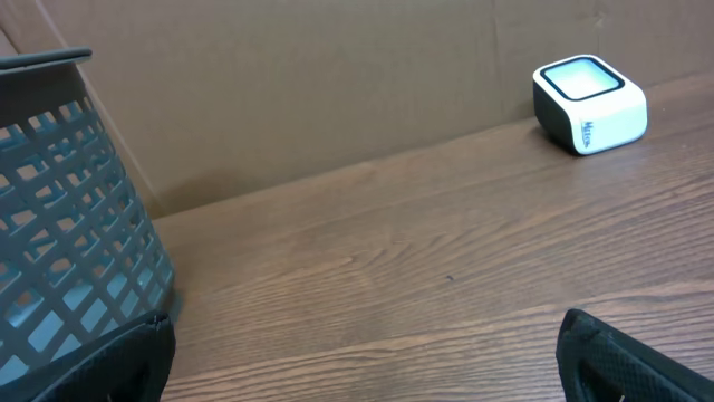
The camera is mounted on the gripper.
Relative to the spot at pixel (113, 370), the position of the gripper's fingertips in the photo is higher.
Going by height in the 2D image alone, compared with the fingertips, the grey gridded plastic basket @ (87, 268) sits higher.
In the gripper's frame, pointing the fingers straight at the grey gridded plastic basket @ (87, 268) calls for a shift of 21.2 centimetres to the left and 9.8 centimetres down.
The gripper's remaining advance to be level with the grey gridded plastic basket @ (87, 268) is 15.7 centimetres.
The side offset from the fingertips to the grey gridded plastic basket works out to 21.2 centimetres to the left.
